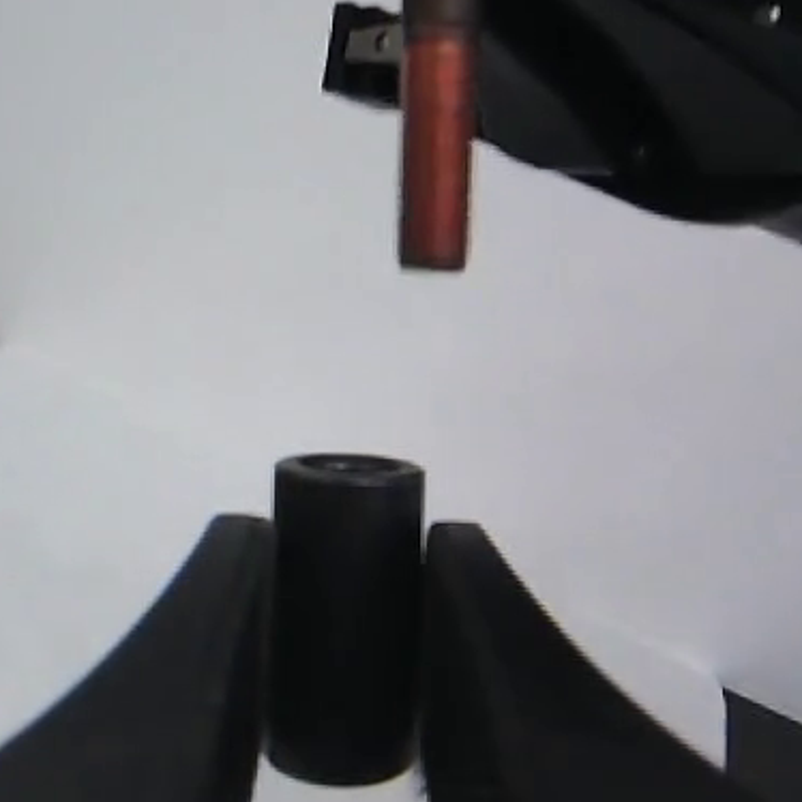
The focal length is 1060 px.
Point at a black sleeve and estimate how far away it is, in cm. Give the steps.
Pixel: (342, 627)
Edge pixels: (341, 786), (350, 456)
Apparent size = √((350 − 341)² + (786 − 456)²) = 330 px
True size ≈ 3.4 cm
Depth = focal length × true size ÷ apparent size = 1060 × 3.4 ÷ 330 = 10.9 cm
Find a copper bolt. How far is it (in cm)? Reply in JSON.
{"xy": [434, 104], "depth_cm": 11.8}
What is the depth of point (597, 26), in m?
0.134
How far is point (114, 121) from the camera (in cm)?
76.9
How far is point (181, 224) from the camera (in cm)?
77.3
